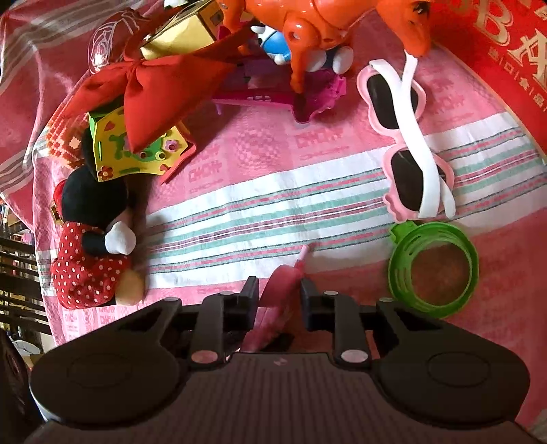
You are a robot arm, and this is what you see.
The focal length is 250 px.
| sensor-to-point (269, 380) distance | 5 cm |
| sensor-to-point (319, 122) distance | 20 cm |
| sensor-to-point (327, 313) distance | 10 cm |
| sensor-to-point (478, 210) distance | 14 cm |
